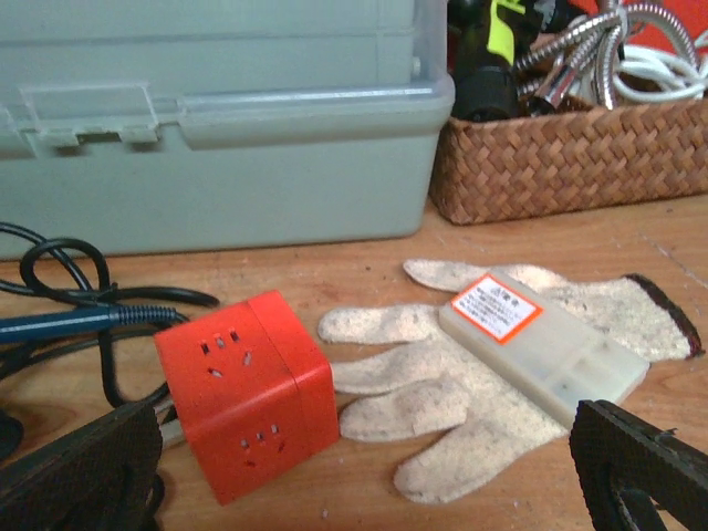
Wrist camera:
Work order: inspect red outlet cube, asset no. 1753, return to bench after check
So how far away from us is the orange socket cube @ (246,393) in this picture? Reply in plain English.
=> The camera is 162 mm from the orange socket cube @ (246,393).
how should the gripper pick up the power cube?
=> by opposite sides, clear of the slots
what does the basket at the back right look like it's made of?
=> It looks like woven wicker or a similar plant fibre.
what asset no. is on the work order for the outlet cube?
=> 1753
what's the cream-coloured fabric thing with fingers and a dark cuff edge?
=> a work glove
